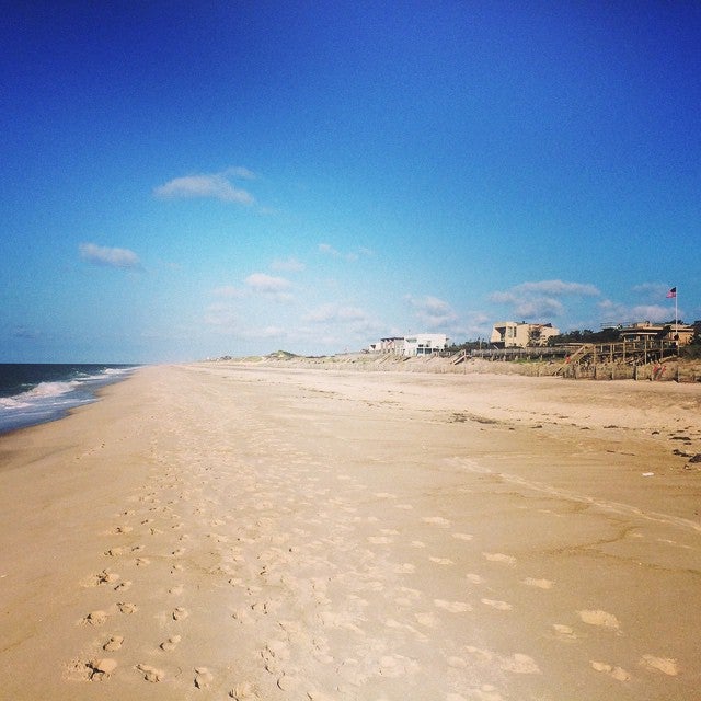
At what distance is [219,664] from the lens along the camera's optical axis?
2492 millimetres

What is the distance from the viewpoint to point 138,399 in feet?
69.9

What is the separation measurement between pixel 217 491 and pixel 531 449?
268 inches

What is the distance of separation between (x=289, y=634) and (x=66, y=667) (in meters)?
1.42

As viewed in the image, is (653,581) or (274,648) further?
(653,581)

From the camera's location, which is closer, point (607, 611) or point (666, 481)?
point (607, 611)

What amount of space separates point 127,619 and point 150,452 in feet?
20.5

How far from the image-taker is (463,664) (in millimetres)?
2486

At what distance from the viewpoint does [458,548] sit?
13.5 feet

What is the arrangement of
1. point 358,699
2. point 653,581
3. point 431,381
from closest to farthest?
point 358,699, point 653,581, point 431,381

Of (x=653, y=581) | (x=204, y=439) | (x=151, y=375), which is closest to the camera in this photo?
(x=653, y=581)

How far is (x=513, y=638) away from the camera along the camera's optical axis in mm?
2730

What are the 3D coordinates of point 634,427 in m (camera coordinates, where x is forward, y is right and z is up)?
(11.74, 8.70, -2.36)

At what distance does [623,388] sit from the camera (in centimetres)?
1908

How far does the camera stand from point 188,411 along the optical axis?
50.7ft

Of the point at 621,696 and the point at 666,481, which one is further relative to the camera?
the point at 666,481

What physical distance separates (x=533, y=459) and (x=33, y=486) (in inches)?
369

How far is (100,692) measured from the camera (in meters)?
2.28

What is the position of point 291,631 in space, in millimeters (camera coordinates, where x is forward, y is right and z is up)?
(2801, -428, -2050)

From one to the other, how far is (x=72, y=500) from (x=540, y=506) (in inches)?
270

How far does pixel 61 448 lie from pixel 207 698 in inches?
390

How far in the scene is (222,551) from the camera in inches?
159

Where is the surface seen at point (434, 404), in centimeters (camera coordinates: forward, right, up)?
(1806, 394, -255)
